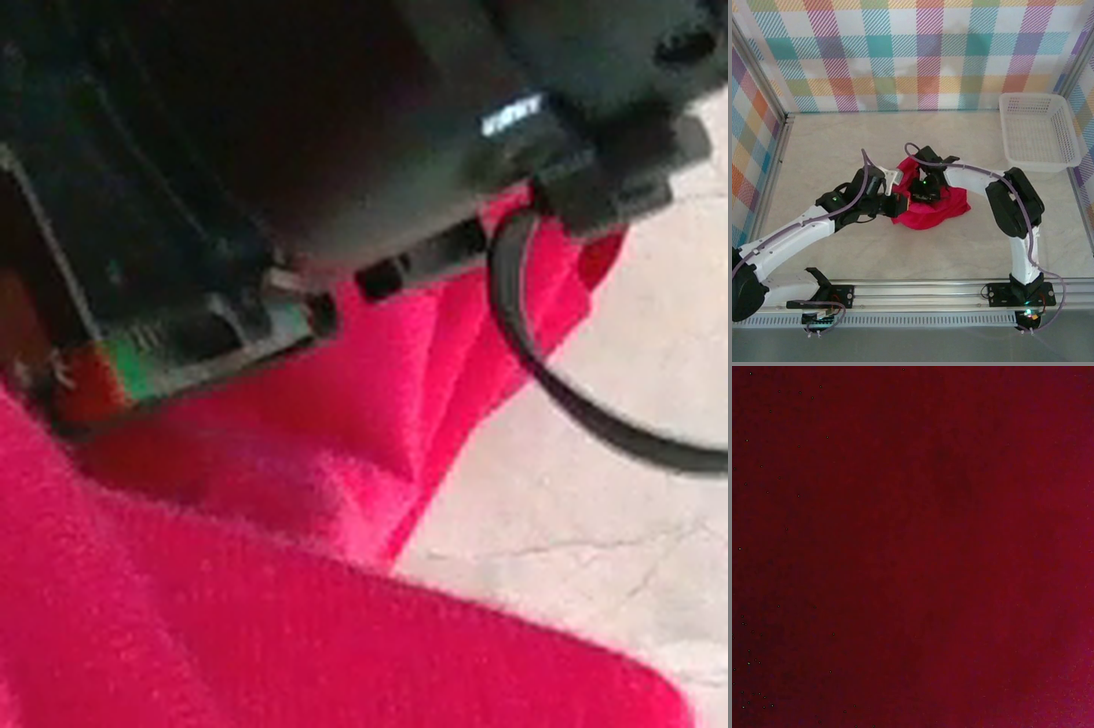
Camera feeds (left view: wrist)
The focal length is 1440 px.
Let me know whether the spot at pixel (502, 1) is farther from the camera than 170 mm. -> No
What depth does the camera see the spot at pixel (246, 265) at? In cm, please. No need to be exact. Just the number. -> 15
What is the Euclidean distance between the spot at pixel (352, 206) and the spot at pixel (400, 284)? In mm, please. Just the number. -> 34
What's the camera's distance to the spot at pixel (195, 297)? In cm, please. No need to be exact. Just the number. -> 14
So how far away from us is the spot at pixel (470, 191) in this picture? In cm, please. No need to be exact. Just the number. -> 14
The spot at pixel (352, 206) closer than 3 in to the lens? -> No
